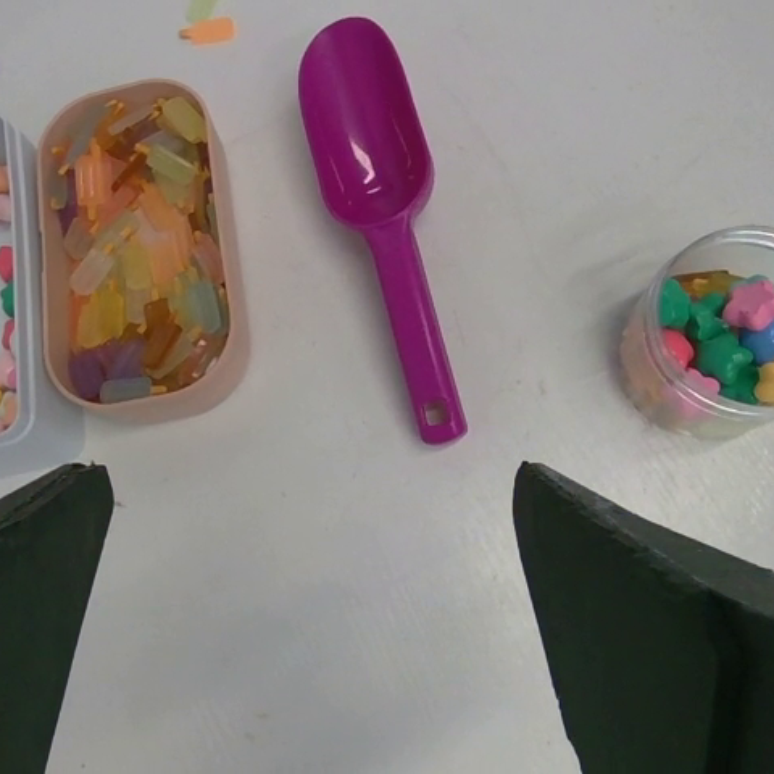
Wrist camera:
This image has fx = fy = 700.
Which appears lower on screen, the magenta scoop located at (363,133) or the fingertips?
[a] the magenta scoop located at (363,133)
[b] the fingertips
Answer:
[b] the fingertips
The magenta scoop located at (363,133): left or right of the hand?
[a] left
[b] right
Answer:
[b] right
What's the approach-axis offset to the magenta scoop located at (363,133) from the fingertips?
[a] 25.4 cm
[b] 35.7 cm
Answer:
[a] 25.4 cm
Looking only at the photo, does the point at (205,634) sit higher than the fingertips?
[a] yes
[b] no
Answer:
[b] no
